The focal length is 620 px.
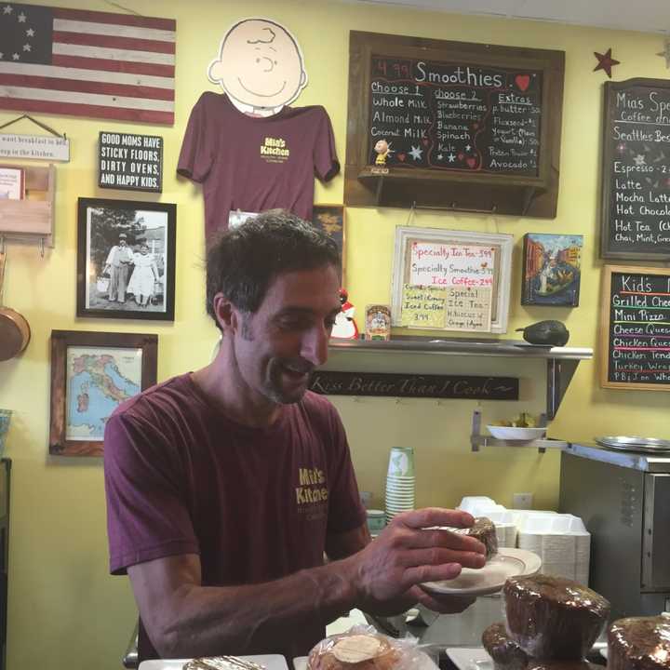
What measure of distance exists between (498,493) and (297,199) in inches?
63.9

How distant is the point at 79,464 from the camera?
104 inches

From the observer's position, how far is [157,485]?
119 cm

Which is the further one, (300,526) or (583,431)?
(583,431)

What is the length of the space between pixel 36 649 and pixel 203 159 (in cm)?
219

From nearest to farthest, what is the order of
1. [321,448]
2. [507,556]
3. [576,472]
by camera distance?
[507,556] → [321,448] → [576,472]

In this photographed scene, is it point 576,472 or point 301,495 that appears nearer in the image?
point 301,495

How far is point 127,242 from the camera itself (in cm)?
265

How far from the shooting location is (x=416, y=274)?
9.21ft

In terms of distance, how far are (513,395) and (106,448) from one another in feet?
6.80

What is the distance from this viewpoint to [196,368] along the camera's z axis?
106 inches

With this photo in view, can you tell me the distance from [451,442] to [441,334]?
50 centimetres

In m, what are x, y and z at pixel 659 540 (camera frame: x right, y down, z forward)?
(1.15, 0.73, 2.20)

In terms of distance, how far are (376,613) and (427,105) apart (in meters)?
2.25

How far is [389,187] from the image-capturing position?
2.79 meters

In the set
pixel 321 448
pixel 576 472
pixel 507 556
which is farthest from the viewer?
pixel 576 472

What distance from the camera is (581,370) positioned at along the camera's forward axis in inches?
115

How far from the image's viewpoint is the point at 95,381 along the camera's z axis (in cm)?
264

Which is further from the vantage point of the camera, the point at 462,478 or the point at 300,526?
the point at 462,478

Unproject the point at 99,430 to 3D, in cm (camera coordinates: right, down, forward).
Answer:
(-101, 41, 264)

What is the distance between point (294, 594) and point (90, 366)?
6.21 ft

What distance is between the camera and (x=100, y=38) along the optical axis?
8.71ft

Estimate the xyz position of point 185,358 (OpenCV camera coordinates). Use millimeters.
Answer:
(-652, 104, 2707)
